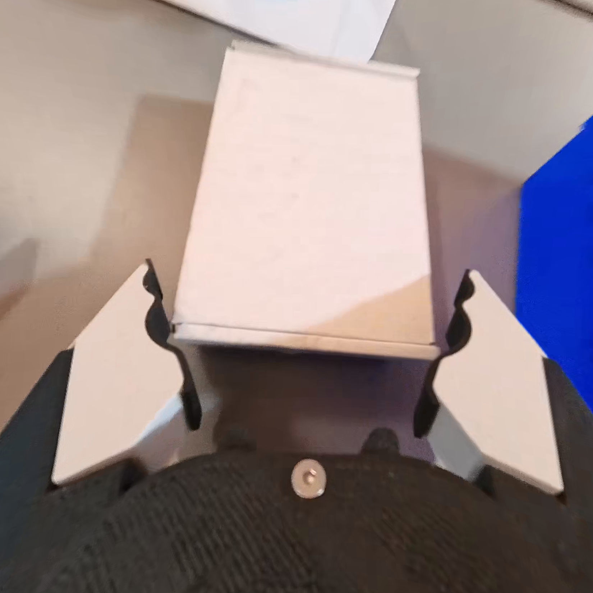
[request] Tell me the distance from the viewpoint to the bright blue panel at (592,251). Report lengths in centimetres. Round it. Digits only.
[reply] 13
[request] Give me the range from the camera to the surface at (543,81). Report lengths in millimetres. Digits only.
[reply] 234
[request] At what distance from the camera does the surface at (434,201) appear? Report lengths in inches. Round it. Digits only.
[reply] 8
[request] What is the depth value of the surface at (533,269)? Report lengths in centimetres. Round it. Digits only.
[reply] 17
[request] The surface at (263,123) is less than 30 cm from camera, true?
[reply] yes
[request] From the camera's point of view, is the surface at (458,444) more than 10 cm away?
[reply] no
